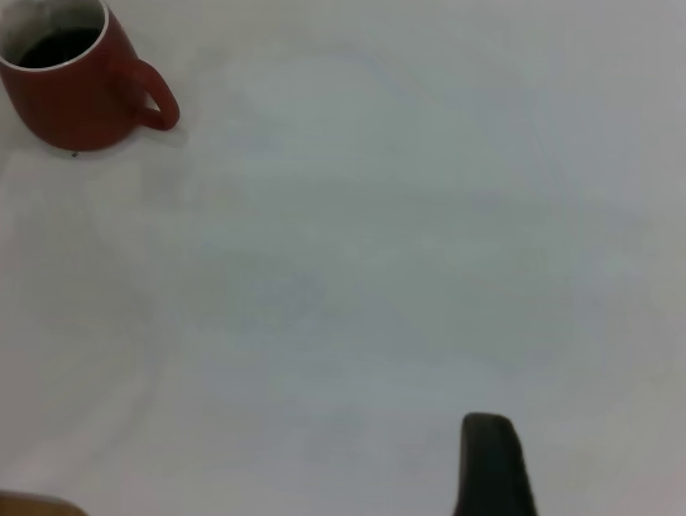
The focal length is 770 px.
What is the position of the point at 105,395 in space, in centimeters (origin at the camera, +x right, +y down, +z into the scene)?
(-14.8, 8.6, 48.6)

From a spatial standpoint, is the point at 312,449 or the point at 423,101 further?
the point at 423,101

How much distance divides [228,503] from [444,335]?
0.552 ft

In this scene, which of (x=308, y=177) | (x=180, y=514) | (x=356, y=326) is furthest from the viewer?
(x=308, y=177)

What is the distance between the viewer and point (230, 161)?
57.0 cm

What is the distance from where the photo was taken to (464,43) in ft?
2.03

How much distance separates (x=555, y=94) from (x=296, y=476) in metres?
0.35

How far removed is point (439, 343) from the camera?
19.53 inches

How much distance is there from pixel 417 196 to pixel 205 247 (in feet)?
0.51

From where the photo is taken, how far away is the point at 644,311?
0.50 meters

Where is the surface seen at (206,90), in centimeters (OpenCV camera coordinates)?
(-10.6, -13.0, 60.2)

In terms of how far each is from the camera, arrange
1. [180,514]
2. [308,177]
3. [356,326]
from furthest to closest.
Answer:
[308,177]
[356,326]
[180,514]

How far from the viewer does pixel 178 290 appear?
0.52 metres

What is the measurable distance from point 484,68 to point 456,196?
0.403 ft

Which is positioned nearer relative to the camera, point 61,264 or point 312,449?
point 312,449

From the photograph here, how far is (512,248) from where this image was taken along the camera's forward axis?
528 mm

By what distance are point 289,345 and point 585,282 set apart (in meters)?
0.20

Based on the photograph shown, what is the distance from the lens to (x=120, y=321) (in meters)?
0.51

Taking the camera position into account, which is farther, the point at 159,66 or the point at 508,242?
the point at 159,66

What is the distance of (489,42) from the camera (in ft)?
2.03

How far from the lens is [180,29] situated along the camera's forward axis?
63.2 centimetres

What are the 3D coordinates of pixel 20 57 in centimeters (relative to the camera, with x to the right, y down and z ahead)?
(-22.9, -14.3, 55.6)

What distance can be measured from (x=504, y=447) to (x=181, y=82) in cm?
54.0
